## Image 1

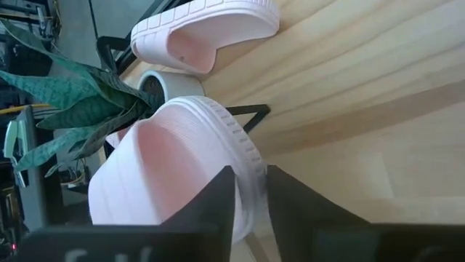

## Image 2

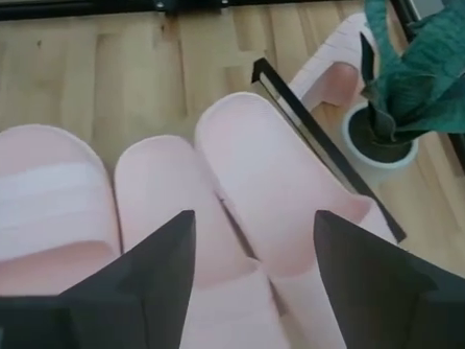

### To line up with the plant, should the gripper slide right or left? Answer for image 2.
right

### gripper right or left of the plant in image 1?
right

